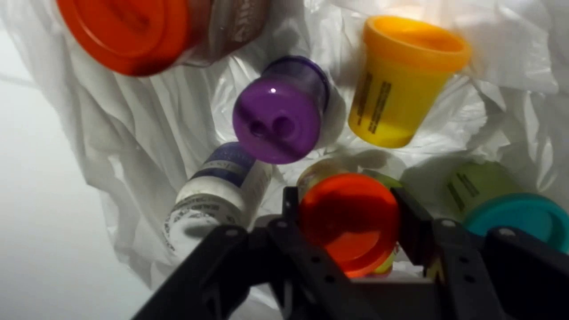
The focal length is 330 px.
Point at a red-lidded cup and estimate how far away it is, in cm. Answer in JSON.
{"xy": [351, 227], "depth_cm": 15.3}
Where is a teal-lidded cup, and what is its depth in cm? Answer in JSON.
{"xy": [498, 202], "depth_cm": 16.4}
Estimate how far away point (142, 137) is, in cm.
17.9
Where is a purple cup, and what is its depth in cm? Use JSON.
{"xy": [282, 114], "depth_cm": 15.6}
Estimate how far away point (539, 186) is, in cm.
17.3
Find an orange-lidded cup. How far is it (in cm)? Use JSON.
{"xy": [400, 84], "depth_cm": 14.8}
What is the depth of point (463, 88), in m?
0.180
